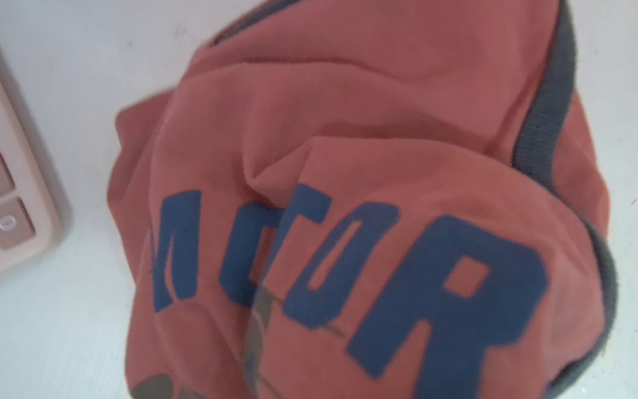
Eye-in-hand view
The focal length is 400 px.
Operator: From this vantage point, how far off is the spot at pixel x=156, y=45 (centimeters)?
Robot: 21 centimeters.
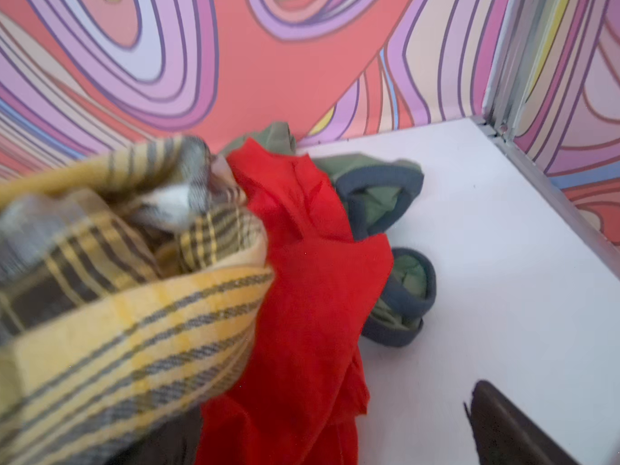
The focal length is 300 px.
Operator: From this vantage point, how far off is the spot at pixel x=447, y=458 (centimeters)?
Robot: 17 centimeters.
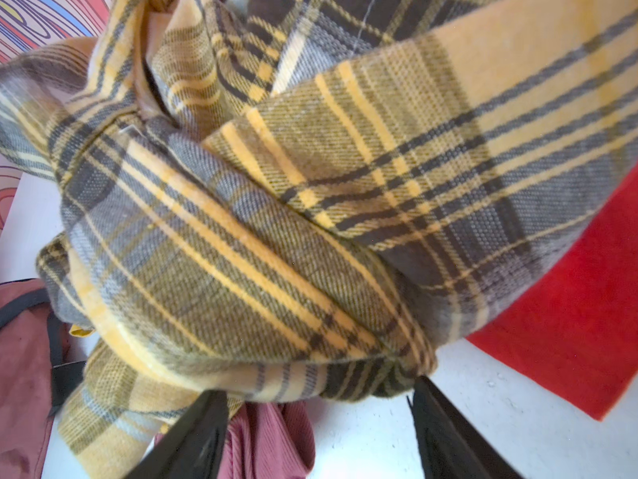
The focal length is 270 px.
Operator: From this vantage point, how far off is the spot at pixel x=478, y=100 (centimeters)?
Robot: 7 centimeters.
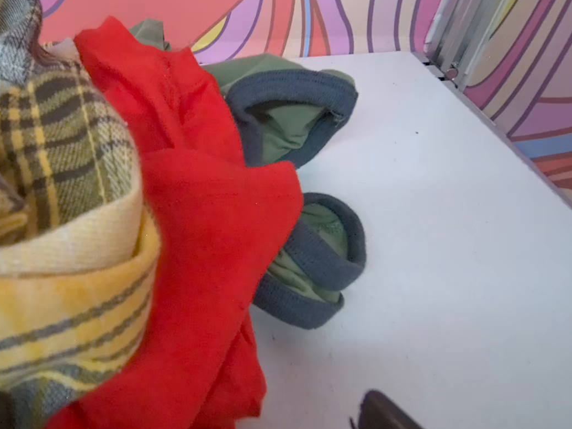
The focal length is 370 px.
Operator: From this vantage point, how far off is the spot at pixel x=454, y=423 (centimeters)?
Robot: 18 centimeters.
